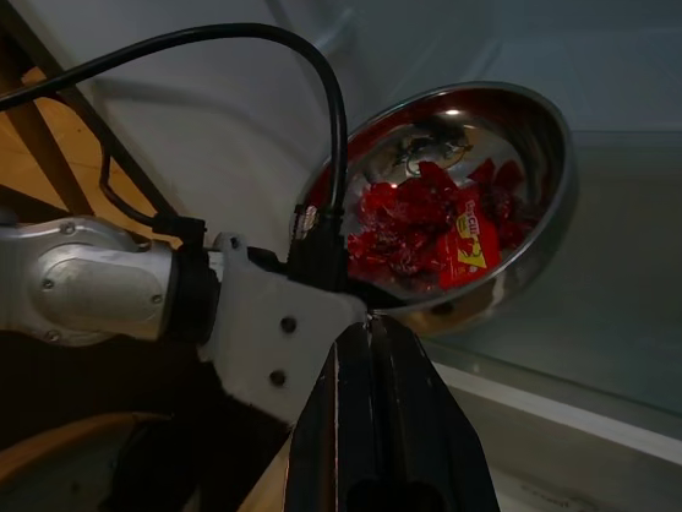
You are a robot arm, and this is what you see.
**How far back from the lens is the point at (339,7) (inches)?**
Around 13.9 in

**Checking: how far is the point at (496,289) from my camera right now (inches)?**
Around 9.6 in

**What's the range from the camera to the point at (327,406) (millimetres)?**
Around 79 mm

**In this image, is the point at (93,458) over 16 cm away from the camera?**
Yes

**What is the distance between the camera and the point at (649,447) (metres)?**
Around 0.250 m

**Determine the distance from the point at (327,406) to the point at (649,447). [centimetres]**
Around 24.2 cm

